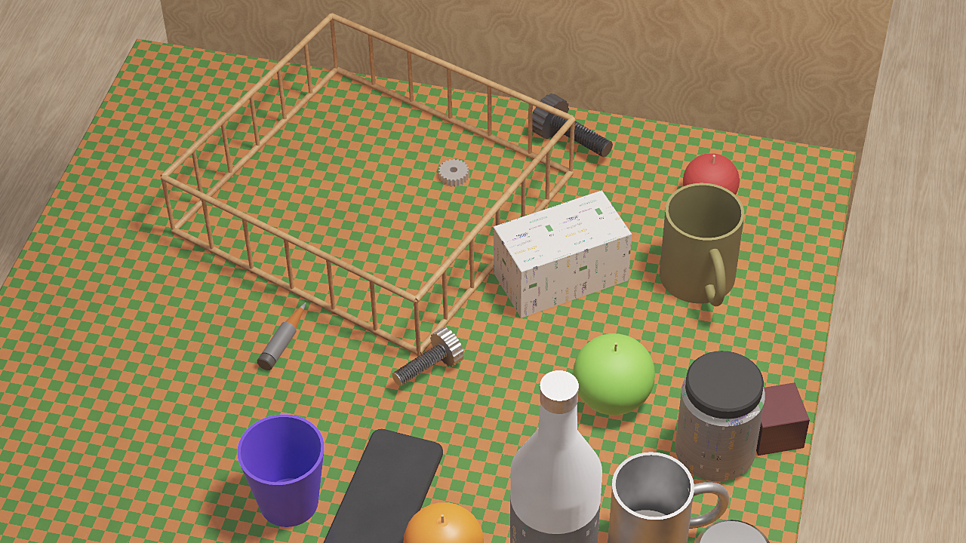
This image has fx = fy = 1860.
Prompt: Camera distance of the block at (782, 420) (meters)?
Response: 1.74 meters.

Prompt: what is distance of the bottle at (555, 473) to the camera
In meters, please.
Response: 1.50 meters.

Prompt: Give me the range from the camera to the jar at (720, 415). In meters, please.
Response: 1.67 meters.

